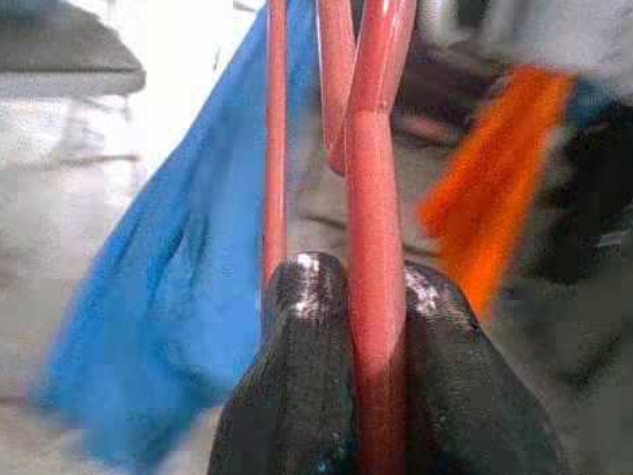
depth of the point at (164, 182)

roughly 40.8 cm

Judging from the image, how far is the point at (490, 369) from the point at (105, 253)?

roughly 45.2 cm

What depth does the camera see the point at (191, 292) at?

roughly 40.8 cm

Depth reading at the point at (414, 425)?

roughly 6.4 cm

